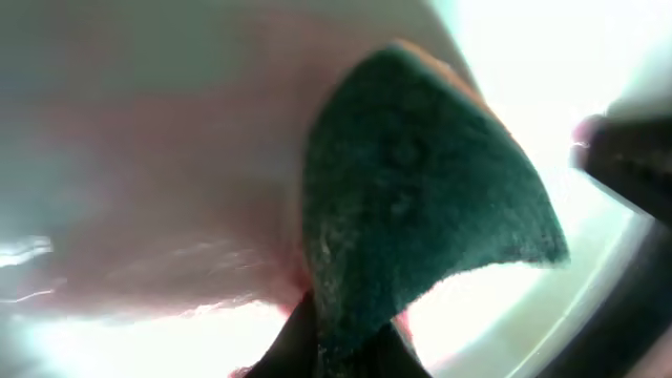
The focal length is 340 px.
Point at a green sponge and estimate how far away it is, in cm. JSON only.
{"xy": [427, 208], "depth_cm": 8.3}
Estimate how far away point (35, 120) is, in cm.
6.4
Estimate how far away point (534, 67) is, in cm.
9.4
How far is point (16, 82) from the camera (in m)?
0.061
